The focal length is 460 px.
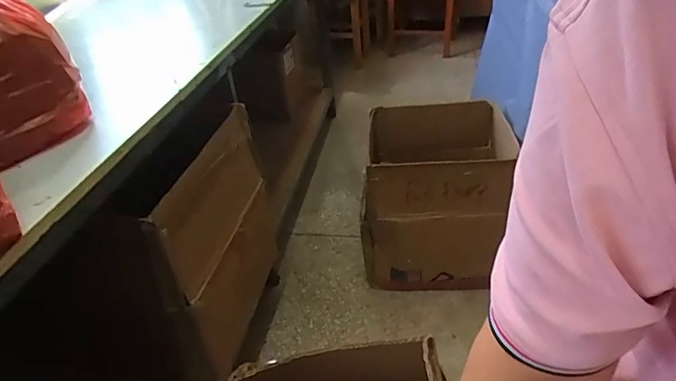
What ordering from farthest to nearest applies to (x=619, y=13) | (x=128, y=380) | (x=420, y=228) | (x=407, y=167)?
(x=420, y=228) → (x=407, y=167) → (x=128, y=380) → (x=619, y=13)

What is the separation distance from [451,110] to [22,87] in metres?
1.061

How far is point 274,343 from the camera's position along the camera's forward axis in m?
1.251

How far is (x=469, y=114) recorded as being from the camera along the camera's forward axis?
1.357m

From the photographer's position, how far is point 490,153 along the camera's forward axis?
1.409 m

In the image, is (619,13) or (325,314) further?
(325,314)

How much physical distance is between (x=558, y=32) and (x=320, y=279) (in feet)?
4.215

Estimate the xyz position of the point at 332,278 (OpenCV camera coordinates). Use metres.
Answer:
(-0.016, 0.274, 1.435)

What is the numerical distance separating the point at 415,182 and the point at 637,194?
0.952 m

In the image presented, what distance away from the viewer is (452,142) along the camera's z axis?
1388mm

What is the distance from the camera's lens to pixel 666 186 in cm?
17.5

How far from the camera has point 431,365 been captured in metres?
0.596

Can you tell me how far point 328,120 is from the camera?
7.044 ft

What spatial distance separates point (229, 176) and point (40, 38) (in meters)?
0.408

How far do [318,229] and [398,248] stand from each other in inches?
17.06

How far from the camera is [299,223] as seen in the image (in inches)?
64.21

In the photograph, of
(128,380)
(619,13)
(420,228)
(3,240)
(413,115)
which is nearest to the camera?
(619,13)

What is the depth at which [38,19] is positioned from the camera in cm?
66.5

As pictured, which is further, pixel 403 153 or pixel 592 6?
pixel 403 153

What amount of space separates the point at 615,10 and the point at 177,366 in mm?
953

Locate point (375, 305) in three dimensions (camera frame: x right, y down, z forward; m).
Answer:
(0.111, 0.334, 1.334)

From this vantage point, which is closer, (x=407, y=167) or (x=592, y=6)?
(x=592, y=6)

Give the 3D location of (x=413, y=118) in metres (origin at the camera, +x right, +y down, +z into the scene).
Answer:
(0.221, -0.209, 1.341)
